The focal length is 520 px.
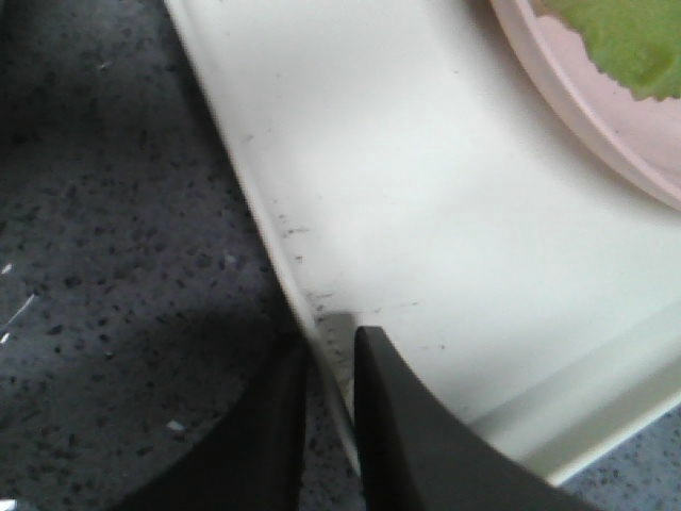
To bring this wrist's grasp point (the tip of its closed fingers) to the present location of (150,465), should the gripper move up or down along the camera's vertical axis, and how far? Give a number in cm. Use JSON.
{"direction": "down", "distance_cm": 2.1}

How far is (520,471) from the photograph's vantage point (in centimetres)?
6.7

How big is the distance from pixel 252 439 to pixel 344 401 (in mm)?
60

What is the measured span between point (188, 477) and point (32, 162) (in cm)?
8.1

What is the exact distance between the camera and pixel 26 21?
4.50 inches

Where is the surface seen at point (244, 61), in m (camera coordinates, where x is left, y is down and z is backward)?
(0.020, -0.041, -0.128)

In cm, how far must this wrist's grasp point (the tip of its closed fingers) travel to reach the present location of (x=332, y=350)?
1.1

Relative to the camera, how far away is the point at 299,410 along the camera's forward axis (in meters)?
0.096

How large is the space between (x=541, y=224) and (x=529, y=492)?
102 mm

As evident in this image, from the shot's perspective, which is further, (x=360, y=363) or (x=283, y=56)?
(x=283, y=56)

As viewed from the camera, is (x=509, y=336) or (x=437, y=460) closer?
(x=437, y=460)

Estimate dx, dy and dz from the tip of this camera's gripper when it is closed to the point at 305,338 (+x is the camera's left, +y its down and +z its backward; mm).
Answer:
(6, -4, -9)

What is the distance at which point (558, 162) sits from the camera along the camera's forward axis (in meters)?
0.153

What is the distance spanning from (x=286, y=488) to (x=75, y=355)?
0.236ft

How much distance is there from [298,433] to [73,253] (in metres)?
0.062

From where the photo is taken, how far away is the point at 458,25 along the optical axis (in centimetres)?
14.5

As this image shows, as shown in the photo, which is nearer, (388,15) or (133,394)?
(133,394)

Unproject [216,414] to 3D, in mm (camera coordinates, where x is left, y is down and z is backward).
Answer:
(26, 42, -121)

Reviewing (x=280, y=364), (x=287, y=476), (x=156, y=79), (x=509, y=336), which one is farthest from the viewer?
(x=509, y=336)

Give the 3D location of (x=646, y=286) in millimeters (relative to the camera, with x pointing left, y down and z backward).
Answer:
(-96, 16, -159)

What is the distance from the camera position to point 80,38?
0.384 ft

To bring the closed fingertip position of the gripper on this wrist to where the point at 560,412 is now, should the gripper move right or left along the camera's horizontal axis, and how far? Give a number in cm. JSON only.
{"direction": "right", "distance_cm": 4.9}

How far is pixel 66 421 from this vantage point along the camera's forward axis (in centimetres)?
11.2

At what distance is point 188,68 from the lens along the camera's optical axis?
0.405ft

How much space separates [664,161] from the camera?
159 mm

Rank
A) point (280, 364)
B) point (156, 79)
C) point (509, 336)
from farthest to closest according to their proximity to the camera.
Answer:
1. point (509, 336)
2. point (156, 79)
3. point (280, 364)

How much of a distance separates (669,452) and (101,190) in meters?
0.180
